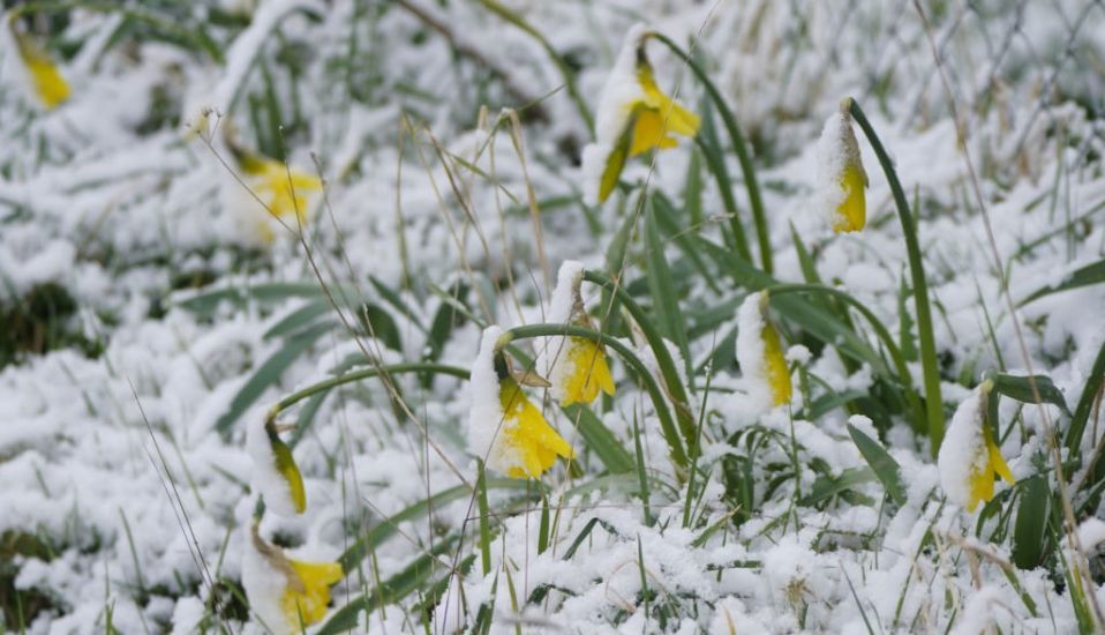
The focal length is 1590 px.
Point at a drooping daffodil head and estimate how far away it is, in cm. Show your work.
Pixel: (631, 119)
Opposite edges: (601, 202), (652, 31)
Size in pixels = √((652 - 601)² + (202 - 31)²) = 178 px
Physical size ≈ 7.5 cm
Distance = focal length × physical size / size in pixels = 1590 × 7.5 / 178 = 67.0 cm
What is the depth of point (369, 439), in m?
0.794
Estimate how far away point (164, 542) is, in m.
0.729
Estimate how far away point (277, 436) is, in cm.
60.0
